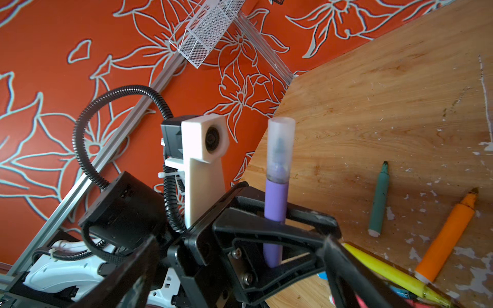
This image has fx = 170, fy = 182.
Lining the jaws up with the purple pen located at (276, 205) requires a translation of one inch to the right and zero inches up.
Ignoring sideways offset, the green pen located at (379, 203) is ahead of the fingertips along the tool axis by six inches.
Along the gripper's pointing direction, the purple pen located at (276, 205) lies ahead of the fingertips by one inch.
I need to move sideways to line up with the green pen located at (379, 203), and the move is nine inches to the right.
